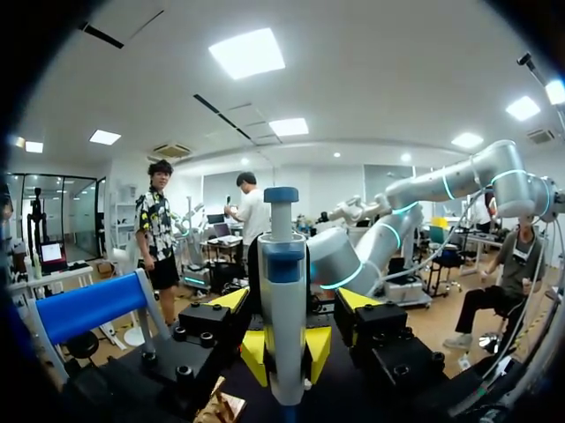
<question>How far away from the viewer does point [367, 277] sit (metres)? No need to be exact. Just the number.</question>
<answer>0.4</answer>
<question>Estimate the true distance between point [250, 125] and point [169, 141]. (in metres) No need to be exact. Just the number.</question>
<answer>1.7</answer>
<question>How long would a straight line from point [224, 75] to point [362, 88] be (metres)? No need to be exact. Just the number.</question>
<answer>1.6</answer>
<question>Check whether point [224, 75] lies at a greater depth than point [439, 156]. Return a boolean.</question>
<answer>false</answer>
